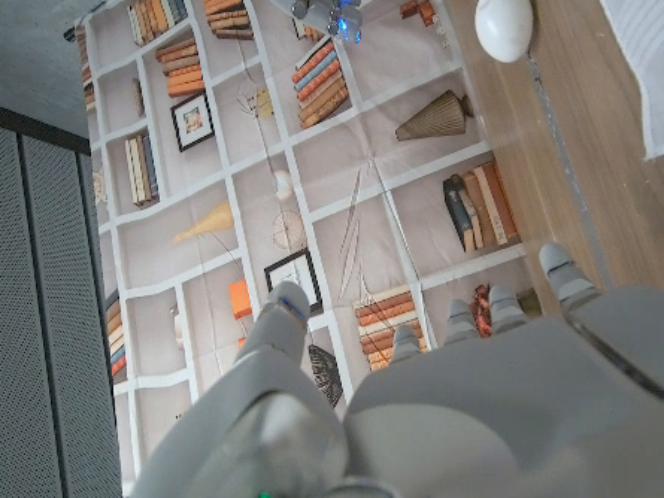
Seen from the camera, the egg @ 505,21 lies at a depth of 25 centimetres.
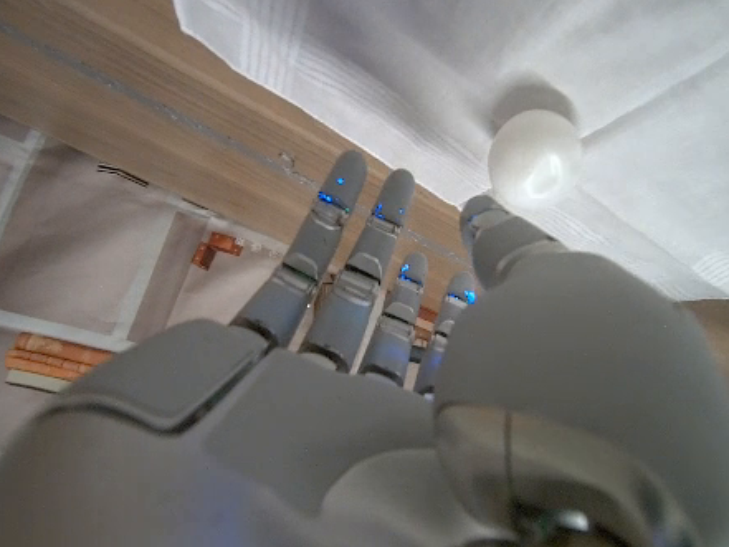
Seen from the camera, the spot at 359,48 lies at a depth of 20 centimetres.
